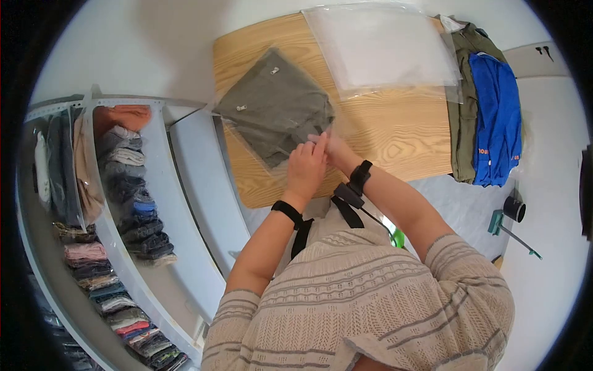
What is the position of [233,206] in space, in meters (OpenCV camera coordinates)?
(-0.475, 0.092, 1.172)

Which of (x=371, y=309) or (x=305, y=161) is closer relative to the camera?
(x=371, y=309)

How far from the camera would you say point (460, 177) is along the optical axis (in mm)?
500

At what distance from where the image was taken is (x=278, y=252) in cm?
35.4

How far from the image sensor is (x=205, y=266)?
796mm

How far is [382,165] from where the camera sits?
51.5 centimetres

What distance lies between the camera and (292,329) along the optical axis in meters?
0.169

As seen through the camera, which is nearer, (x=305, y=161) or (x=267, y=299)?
(x=267, y=299)

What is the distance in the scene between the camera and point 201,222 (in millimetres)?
1254

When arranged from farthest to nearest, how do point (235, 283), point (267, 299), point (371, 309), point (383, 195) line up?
point (383, 195) → point (235, 283) → point (267, 299) → point (371, 309)

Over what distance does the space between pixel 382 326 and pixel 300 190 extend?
29.2 centimetres

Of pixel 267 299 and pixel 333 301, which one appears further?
pixel 267 299

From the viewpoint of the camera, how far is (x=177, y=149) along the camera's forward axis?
109.5 centimetres

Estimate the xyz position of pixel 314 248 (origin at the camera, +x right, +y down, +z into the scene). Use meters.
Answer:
(0.015, 0.103, 0.344)

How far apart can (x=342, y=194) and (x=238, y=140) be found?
313mm

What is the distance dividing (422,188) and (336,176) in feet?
3.381

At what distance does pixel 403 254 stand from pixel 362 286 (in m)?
0.079

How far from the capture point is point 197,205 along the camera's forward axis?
3.948 ft

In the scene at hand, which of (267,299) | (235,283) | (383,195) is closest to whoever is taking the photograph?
(267,299)

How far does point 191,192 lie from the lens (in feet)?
3.837

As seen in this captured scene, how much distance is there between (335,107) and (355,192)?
0.742ft

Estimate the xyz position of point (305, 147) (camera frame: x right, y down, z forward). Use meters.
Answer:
(-0.003, -0.092, 0.382)

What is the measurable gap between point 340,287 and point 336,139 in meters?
0.314
